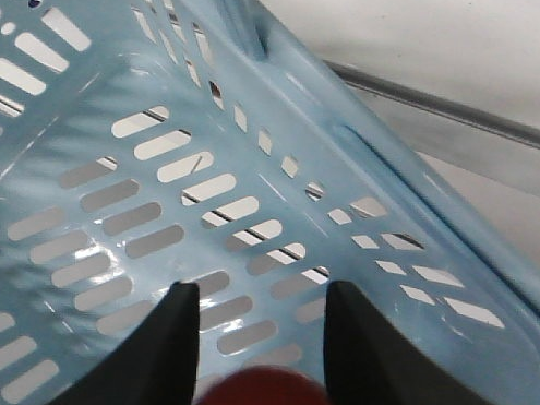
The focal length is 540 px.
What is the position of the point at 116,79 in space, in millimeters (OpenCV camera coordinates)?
(-84, -68, 294)

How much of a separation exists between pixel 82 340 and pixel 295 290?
119 millimetres

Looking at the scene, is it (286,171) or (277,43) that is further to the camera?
(286,171)

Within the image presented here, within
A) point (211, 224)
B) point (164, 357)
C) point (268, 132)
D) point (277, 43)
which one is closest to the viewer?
point (164, 357)

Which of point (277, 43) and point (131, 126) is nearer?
point (277, 43)

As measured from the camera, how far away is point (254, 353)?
0.277 meters

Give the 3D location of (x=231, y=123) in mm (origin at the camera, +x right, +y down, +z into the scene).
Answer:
(-20, -40, 277)

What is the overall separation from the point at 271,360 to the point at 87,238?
0.119 meters

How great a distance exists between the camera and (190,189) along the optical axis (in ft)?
0.966

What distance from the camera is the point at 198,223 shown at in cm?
29.2

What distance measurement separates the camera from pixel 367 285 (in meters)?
0.288

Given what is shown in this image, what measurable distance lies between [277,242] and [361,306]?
179 millimetres

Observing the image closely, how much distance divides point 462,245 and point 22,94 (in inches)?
9.47

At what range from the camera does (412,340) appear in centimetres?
26.4

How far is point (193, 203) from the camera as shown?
294 mm

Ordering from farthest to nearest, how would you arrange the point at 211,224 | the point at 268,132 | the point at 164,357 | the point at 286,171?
the point at 211,224, the point at 286,171, the point at 268,132, the point at 164,357

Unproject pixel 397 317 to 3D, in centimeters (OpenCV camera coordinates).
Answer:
(6.2, 5.6, 26.8)

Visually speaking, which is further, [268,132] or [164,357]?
[268,132]

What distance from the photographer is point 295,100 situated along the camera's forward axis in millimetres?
121

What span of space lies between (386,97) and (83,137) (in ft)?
0.540

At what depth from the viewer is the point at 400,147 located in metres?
0.121

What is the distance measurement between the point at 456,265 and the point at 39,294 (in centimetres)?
24.2

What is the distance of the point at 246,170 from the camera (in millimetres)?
285
